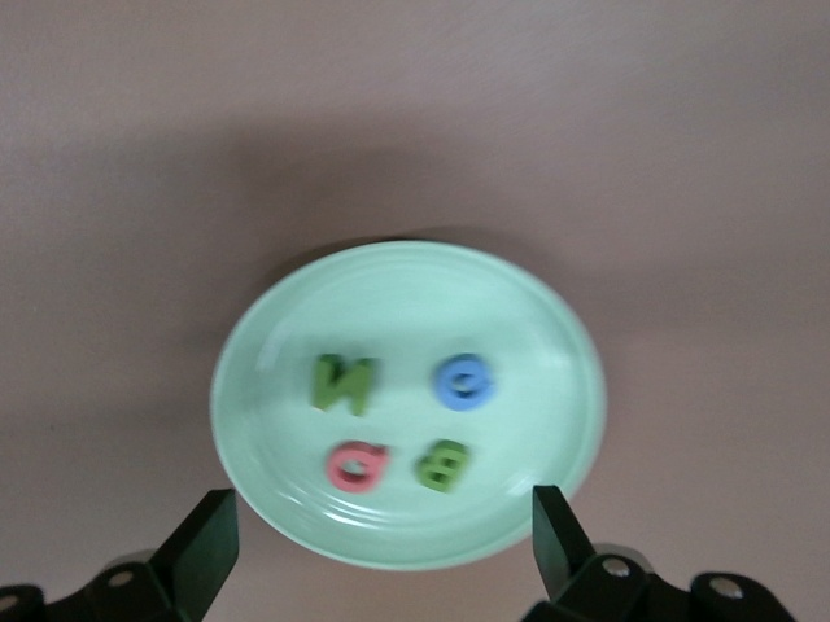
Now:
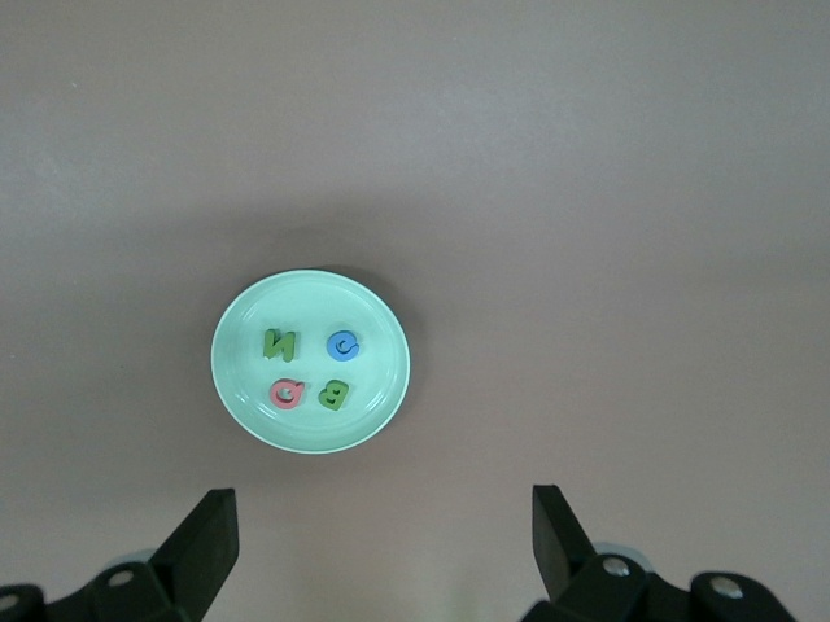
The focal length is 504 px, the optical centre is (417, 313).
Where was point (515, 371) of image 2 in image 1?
[773, 414]
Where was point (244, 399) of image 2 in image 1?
[276, 478]
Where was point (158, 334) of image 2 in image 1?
[114, 369]
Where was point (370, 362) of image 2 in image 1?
[514, 409]
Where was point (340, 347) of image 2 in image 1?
[457, 385]
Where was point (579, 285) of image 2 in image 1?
out of view
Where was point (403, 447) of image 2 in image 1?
hidden
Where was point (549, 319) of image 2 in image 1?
out of view
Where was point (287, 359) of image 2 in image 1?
[356, 408]
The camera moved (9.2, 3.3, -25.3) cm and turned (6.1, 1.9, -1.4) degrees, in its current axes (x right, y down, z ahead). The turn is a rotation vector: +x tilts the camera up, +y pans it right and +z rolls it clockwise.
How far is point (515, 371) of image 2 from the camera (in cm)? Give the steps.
Match in image 1: (773, 414)
Lens distortion: small
Corrected for the turn = (773, 414) rotated by (-6.1, -1.9, 1.4) degrees = (755, 477)
Disparity in x = 755 - 515 = 240 px
Pixels from centre = 755 - 417 = 338 px
Depth = (focal length * move right - pixels from centre * move ahead) / disparity = (504 * 9.2 - 338 * (-25.3)) / 240 = (4636.8 - (-8551.4)) / 240 = 13188.2 / 240 = 55.0 cm
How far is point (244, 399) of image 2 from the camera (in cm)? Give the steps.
Match in image 1: (276, 478)
Lens distortion: small
Corrected for the turn = (276, 478) rotated by (-6.1, -1.9, 1.4) degrees = (247, 538)
Disparity in y = 538 - 399 = 139 px
Pixels from centre = 538 - 313 = 225 px
Depth = (focal length * move down - pixels from centre * move ahead) / disparity = (504 * 3.3 - 225 * (-25.3)) / 139 = (1663.2 - (-5692.5)) / 139 = 7355.7 / 139 = 52.9 cm
